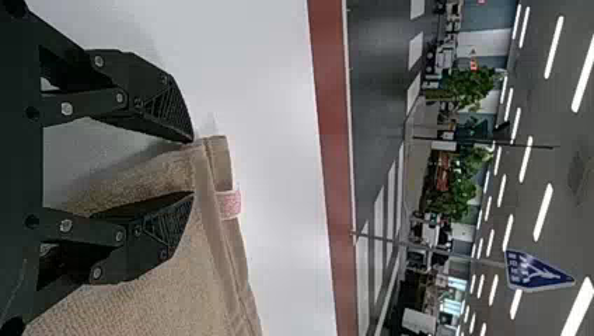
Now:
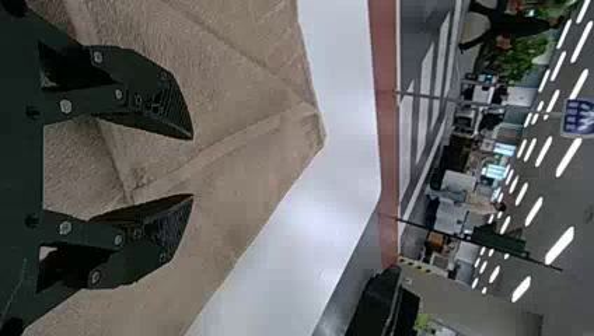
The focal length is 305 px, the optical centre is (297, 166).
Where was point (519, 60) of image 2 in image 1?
[456, 202]
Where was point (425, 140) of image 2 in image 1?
[382, 276]
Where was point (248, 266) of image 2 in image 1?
out of view
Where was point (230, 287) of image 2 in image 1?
out of view
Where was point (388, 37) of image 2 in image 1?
[343, 182]
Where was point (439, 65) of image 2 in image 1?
[389, 204]
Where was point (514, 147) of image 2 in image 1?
[466, 282]
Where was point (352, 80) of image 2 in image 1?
[310, 304]
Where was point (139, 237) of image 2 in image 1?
on the gripper
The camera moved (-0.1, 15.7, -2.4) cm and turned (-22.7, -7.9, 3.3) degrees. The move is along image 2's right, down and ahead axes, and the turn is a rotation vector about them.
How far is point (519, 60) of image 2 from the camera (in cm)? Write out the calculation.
Match in image 1: (456, 202)
Lens distortion: small
Without the rotation = (456, 202) rotated by (22.7, 7.9, -3.3) degrees = (521, 64)
Shift in y = 64 - 60 = 4 px, too small to triangulate
Estimated depth ≈ 840.8 cm
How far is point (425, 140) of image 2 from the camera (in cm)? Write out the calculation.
Match in image 1: (382, 276)
Lens distortion: small
Without the rotation = (382, 276) rotated by (22.7, 7.9, -3.3) degrees = (426, 147)
Shift in y = 147 - 140 = 7 px, too small to triangulate
Estimated depth ≈ 577.1 cm
